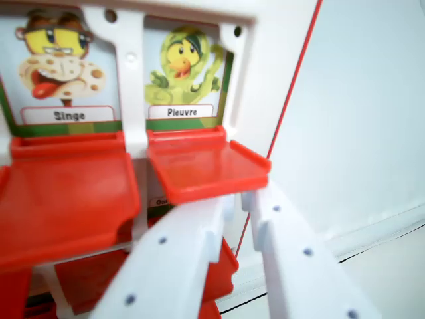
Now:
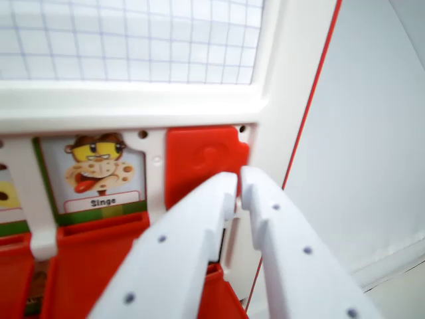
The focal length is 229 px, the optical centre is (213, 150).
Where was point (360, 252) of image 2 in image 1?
[354, 214]
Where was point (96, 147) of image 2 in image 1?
[54, 35]
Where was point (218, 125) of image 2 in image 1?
[207, 19]
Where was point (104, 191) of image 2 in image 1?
[69, 101]
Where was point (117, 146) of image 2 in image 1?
[81, 38]
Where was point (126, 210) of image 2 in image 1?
[98, 129]
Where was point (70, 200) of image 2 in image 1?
[27, 107]
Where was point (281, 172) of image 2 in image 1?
[281, 96]
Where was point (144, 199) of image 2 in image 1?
[119, 116]
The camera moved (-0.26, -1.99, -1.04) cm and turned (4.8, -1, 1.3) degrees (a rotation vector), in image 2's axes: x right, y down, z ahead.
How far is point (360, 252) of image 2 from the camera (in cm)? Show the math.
Same point in image 1: (354, 214)
Lens distortion: small
Without the rotation = (354, 214) rotated by (-4.8, 1, -1.3) degrees = (365, 233)
Shift in y = 233 - 252 = -19 px
Pixels from centre = 233 - 150 = 83 px
Depth = (focal length * move down - pixels from centre * move ahead) / shift = (229 * (-1.99) - 83 * (-1.04)) / (-19) = (-455.71 - (-86.32)) / (-19) = -369.39 / (-19) = 19.4 cm
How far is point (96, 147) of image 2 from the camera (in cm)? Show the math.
Same point in image 1: (54, 35)
Lens distortion: small
Without the rotation = (54, 35) rotated by (-4.8, 1, -1.3) degrees = (63, 63)
Shift in y = 63 - 147 = -84 px
Pixels from centre = 63 - 150 = -87 px
Depth = (focal length * move down - pixels from centre * move ahead) / shift = (229 * (-1.99) - (-87) * (-1.04)) / (-84) = (-455.71 - 90.48) / (-84) = -546.19 / (-84) = 6.5 cm
